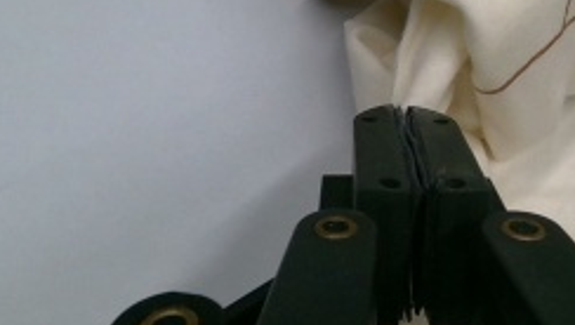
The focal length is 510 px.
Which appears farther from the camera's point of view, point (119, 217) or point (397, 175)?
point (119, 217)

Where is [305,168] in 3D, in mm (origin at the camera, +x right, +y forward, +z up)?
(5, 138, -2)

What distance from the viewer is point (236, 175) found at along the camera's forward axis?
0.136m

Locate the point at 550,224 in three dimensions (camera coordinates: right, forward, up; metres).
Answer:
(0.039, 0.071, -0.009)

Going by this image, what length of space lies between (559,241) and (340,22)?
11.4 centimetres

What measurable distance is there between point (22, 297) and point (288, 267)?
79 mm

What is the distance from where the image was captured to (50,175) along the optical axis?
134 mm

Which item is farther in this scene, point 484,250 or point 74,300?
point 74,300

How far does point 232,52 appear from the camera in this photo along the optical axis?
155 mm

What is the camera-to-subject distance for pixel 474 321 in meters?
0.079

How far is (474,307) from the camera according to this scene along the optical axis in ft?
0.257

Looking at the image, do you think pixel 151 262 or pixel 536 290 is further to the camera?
pixel 151 262

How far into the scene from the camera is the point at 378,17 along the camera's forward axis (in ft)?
0.502

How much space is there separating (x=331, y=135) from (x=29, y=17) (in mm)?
94

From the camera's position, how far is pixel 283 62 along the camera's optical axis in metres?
0.155

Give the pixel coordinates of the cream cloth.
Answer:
(573, 83)

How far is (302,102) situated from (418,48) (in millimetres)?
43

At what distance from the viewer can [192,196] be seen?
5.22 inches
